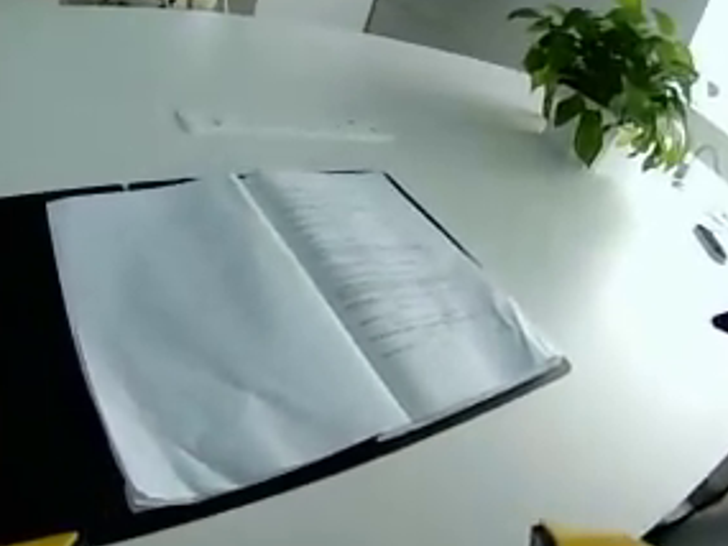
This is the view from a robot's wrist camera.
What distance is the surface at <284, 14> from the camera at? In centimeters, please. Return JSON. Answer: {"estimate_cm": 282.8}
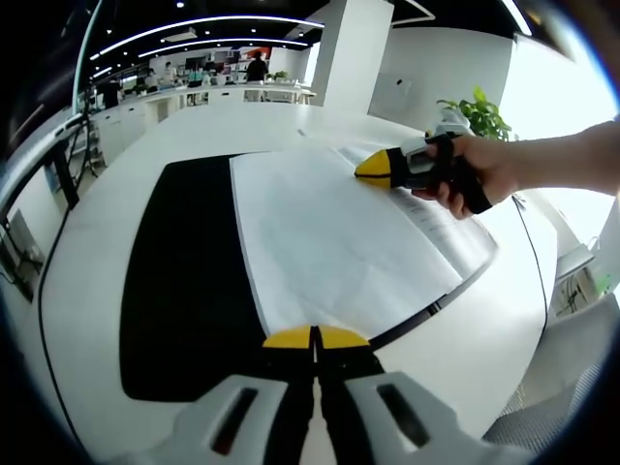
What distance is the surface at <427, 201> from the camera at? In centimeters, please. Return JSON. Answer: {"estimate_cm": 26.6}
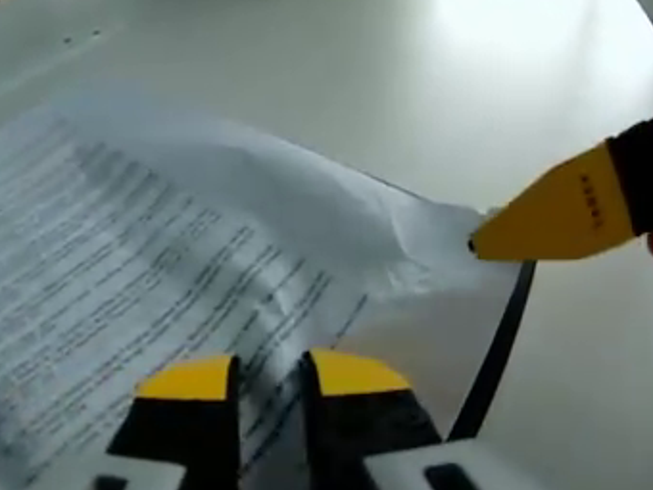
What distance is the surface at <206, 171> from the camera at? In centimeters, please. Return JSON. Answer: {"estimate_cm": 18.5}
